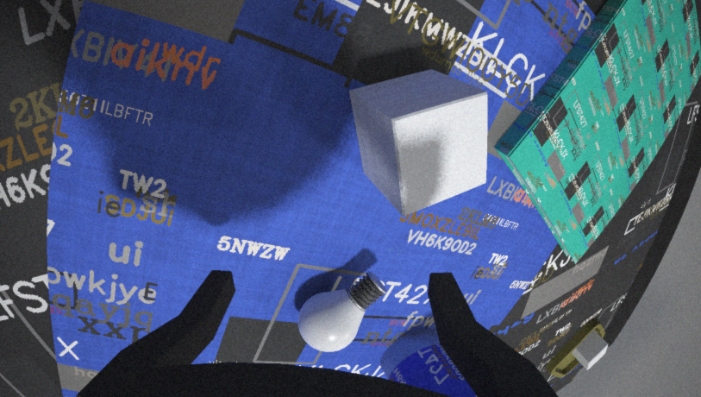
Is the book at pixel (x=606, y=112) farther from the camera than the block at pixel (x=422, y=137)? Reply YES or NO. YES
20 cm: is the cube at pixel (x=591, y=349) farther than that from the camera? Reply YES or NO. YES
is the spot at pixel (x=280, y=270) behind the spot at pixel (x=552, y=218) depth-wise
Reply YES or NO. NO
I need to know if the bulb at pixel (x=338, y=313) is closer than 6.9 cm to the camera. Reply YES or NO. NO
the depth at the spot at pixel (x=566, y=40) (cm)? roughly 16.0 cm
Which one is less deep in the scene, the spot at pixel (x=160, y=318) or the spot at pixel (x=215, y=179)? the spot at pixel (x=215, y=179)
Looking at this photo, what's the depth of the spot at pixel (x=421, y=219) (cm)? roughly 18.1 cm
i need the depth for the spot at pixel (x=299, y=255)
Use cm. roughly 16.5 cm
